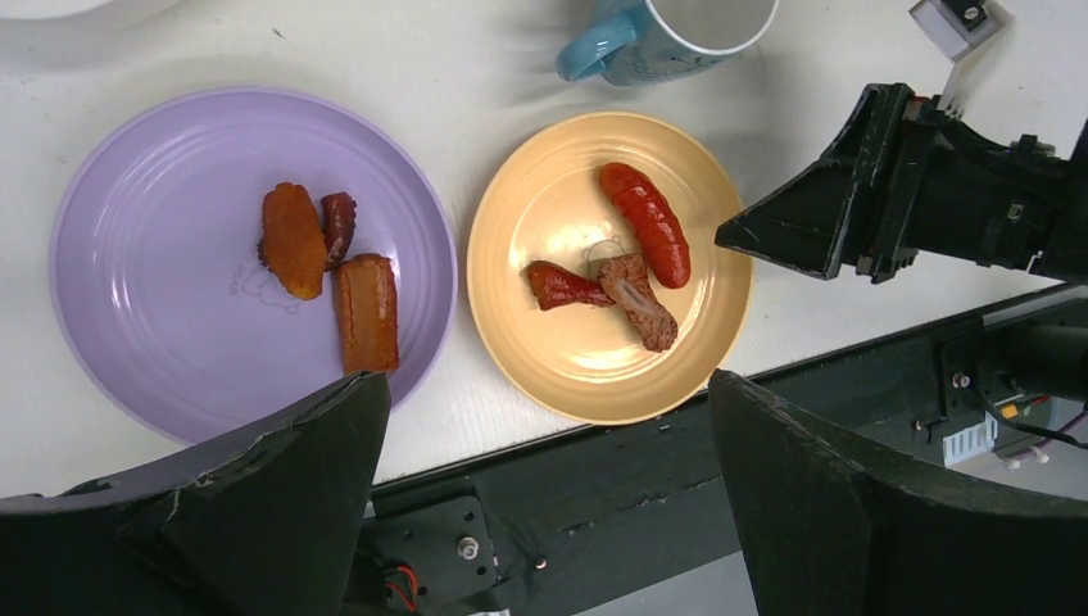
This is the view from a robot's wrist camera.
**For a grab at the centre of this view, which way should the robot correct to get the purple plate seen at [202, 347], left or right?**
left

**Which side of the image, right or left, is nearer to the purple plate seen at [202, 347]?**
left

